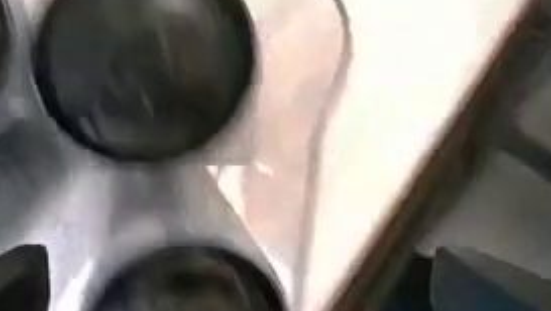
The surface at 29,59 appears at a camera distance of 5.5 in.
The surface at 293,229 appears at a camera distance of 12.9 in.
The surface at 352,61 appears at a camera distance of 12.8 in.
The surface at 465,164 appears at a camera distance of 13.4 in.
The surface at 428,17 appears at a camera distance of 13.0 in.
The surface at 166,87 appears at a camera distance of 5.7 in.
